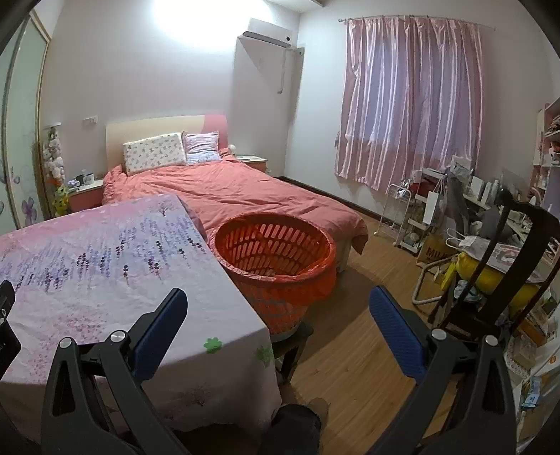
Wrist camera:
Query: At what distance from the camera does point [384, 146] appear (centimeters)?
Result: about 216.3 cm
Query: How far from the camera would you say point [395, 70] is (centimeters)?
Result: about 171.3 cm
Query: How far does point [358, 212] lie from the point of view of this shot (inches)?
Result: about 105.8 in
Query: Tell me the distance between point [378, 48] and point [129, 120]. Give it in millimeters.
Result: about 2951 mm
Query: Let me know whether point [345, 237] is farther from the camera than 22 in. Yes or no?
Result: yes
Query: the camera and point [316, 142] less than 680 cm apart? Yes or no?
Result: yes
